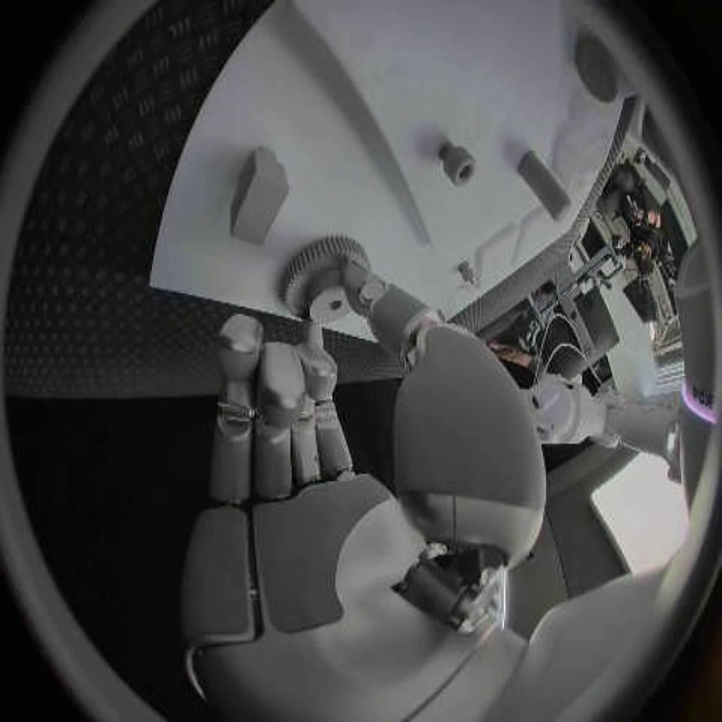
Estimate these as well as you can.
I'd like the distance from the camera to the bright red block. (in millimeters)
I can't answer that: there isn't a bright red block in the photo.
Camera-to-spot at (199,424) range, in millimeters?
203 millimetres
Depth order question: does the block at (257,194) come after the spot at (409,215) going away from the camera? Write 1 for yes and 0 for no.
0
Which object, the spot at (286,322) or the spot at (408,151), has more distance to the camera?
the spot at (286,322)
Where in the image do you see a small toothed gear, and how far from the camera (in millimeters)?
(313,277), 120 millimetres
